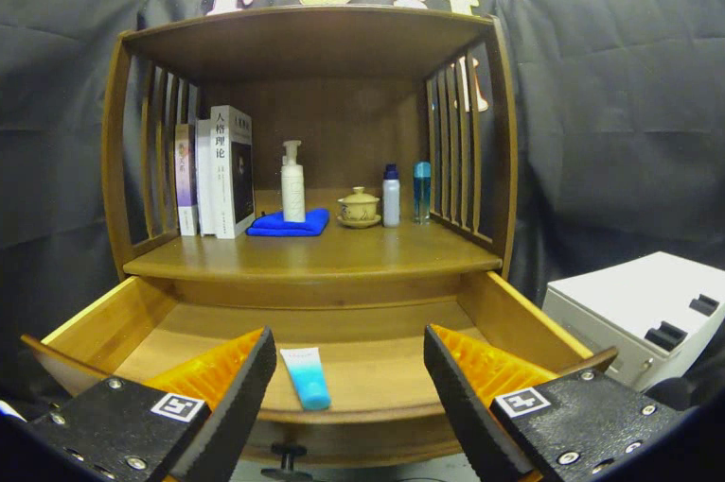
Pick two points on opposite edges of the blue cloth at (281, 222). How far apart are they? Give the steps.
Real size ≈ 14.0 cm
Edge pixels: (252, 223), (327, 221)
Size in pixels = √((327 − 252)² + (223 − 221)²) = 75 px
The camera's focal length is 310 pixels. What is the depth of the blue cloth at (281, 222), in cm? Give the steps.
Distance from the camera = focal length × real size / size in pixels = 310 × 14.0 / 75 = 57.9 cm
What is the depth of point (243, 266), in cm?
38.4
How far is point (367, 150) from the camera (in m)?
0.687
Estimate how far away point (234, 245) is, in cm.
48.6
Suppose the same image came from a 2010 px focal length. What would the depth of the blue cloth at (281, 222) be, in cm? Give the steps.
Distance from the camera = focal length × real size / size in pixels = 2010 × 14.0 / 75 = 375.2 cm
